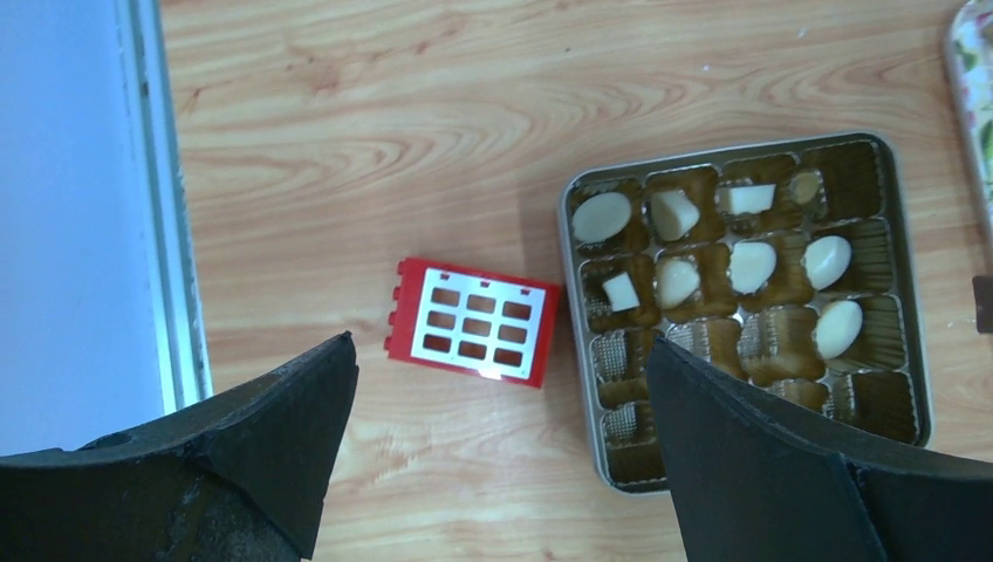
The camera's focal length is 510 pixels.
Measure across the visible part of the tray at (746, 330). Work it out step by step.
Actual size: about 18.5 cm
Edge pixels: (575, 337), (914, 287)
Apparent size = sqrt((914 - 575)^2 + (337 - 287)^2) = 343 px
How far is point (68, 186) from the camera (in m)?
0.335
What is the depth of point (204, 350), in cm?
35.3
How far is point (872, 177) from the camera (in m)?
0.278
